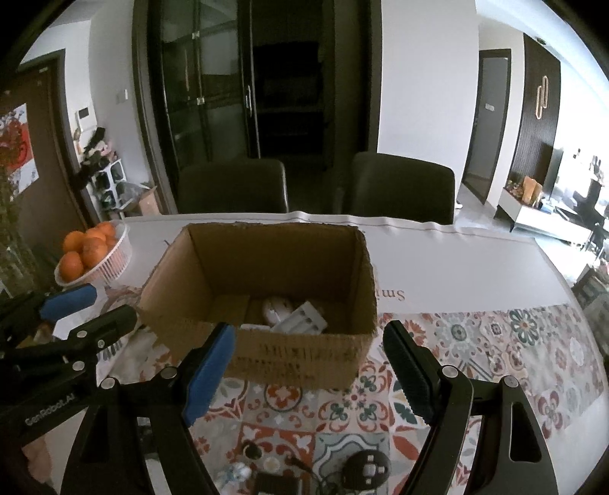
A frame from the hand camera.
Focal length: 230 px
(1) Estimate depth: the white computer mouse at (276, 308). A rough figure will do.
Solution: 33 cm.
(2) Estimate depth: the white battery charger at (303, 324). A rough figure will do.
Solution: 31 cm.
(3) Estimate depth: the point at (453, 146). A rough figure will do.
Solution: 108 cm.
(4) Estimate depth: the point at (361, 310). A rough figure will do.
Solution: 24 cm.
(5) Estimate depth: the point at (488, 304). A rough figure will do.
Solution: 35 cm.
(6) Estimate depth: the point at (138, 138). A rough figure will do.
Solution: 117 cm.
